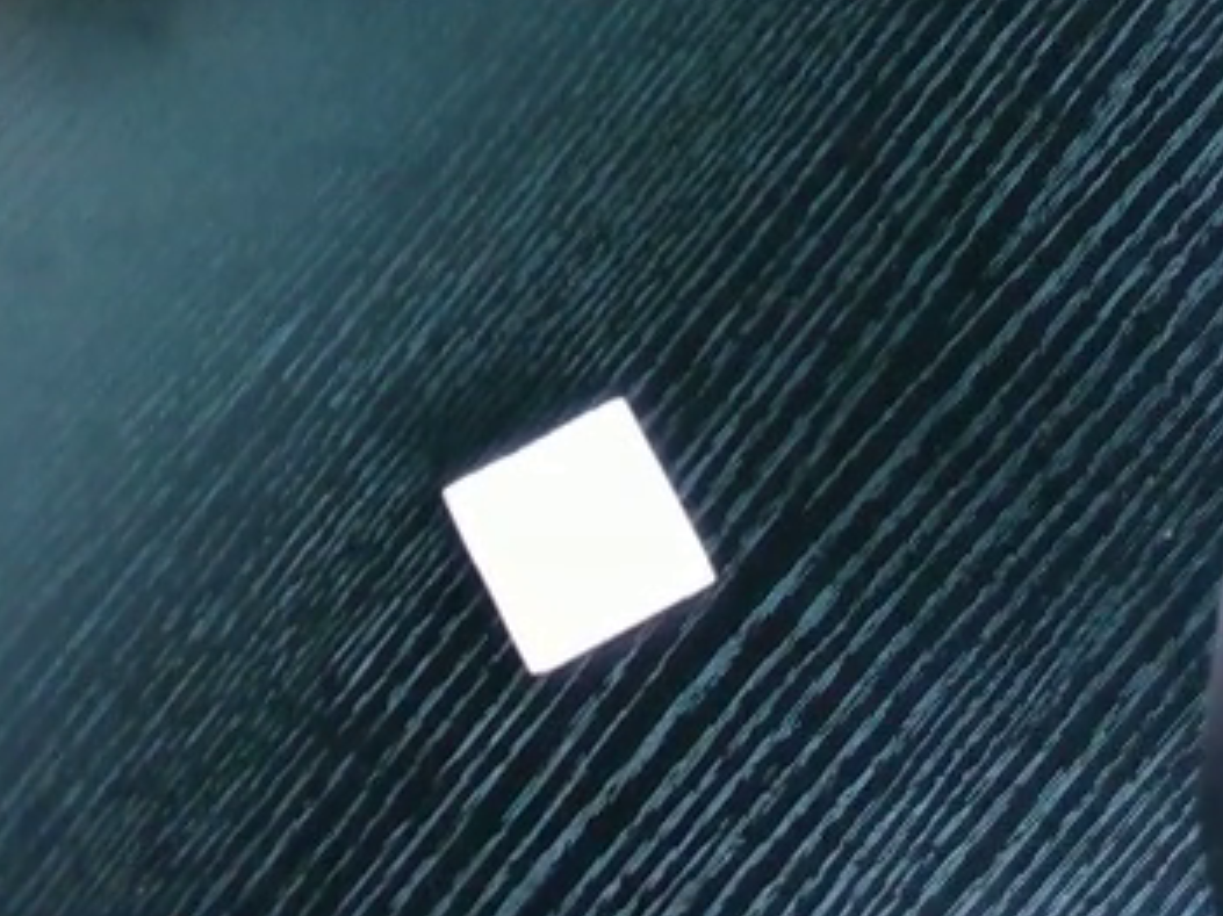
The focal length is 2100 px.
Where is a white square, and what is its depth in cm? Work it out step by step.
Pixel: (576, 527)
Endpoints: (531, 446), (626, 628)
Span in pixels = √((626 - 531)² + (628 - 446)²) = 205 px
Actual span ≈ 3.7 cm
Distance = focal length × actual span / span in pixels = 2100 × 3.7 / 205 = 37.9 cm
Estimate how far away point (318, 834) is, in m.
0.377
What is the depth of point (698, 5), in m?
0.411
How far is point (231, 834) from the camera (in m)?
0.378
